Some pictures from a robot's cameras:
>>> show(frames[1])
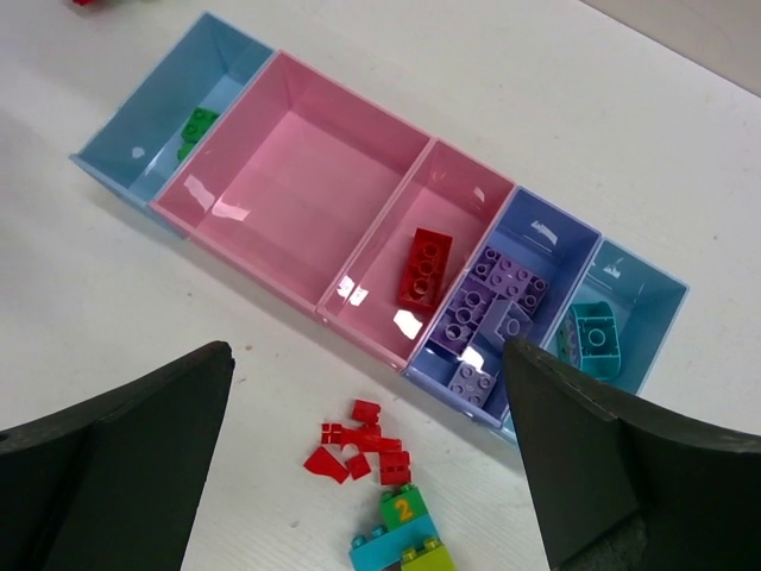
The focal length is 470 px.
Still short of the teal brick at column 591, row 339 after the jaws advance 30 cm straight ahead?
no

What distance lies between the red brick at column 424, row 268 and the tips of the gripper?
25.5 cm

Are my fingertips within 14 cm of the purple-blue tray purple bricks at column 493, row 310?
no

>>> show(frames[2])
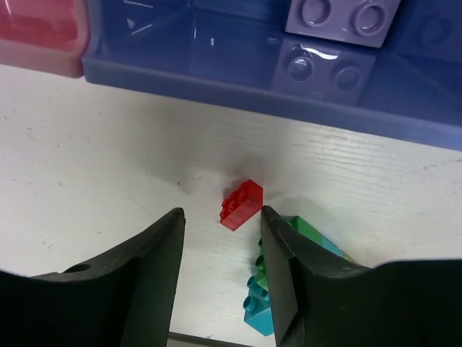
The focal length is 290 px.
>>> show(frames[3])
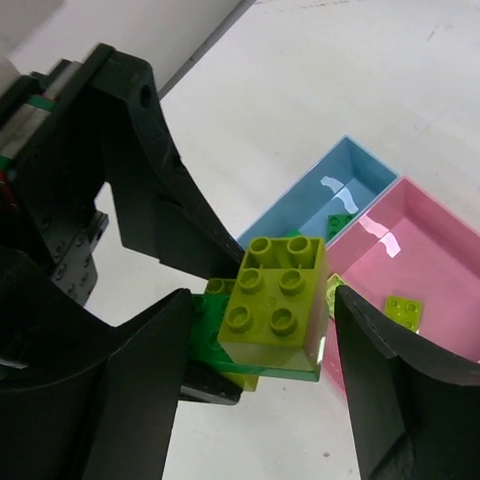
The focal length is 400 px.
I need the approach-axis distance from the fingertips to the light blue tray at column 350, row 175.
25.4 cm

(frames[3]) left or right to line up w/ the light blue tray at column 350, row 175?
right

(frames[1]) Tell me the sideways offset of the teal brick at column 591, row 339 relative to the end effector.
right: 17.2 cm

